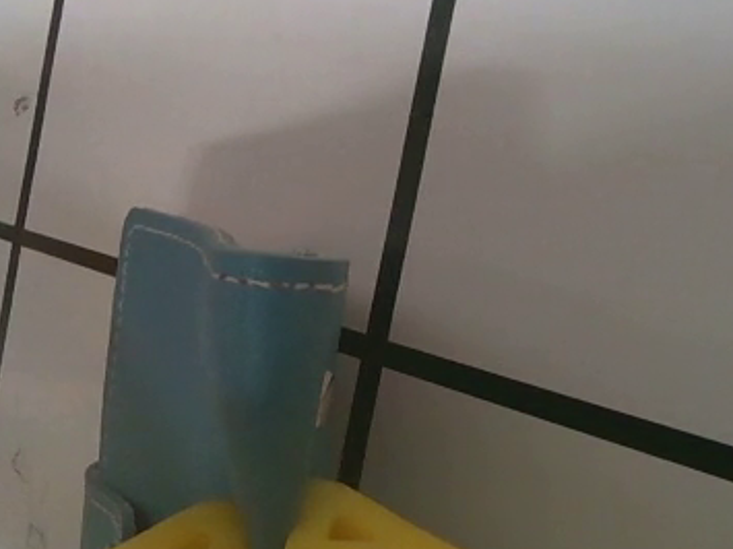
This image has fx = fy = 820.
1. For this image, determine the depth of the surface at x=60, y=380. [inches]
6.7 in.
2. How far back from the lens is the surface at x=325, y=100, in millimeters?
134 mm.
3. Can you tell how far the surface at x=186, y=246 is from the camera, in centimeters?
11.0 cm.
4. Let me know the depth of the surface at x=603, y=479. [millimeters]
108 mm.
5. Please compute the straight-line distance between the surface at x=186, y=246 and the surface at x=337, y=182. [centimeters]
3.1 cm.
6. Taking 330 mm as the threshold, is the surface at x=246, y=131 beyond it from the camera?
No.
